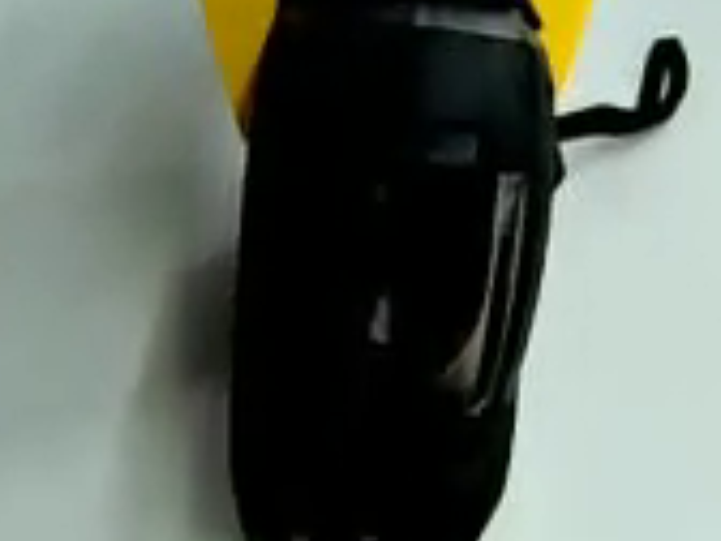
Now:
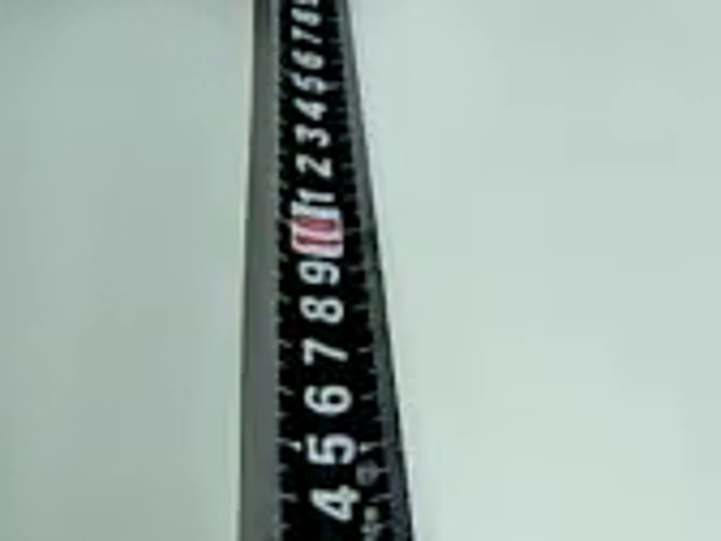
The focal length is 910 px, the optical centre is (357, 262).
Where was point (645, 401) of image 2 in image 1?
out of view
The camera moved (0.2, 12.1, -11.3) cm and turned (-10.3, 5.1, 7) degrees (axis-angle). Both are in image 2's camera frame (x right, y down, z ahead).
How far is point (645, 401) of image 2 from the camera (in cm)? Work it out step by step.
In image 1: out of view, so can't triangulate
Depth ≈ 17.2 cm
